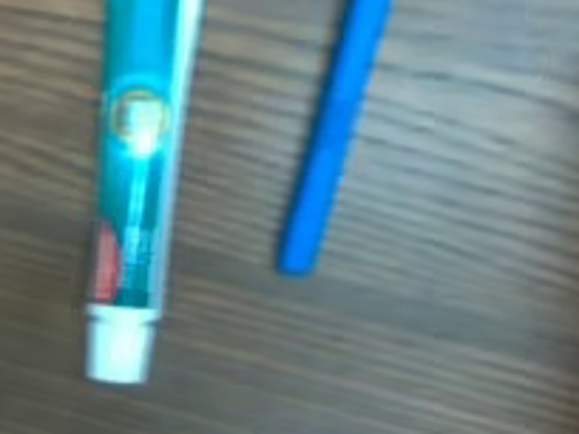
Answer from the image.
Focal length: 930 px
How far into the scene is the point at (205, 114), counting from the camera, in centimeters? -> 27.9
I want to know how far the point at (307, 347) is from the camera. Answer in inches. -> 11.1
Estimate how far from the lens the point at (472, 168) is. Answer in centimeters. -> 28.4
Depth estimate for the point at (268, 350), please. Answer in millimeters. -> 282
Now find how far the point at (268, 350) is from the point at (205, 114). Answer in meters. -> 0.074
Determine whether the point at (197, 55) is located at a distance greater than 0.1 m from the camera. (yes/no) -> yes
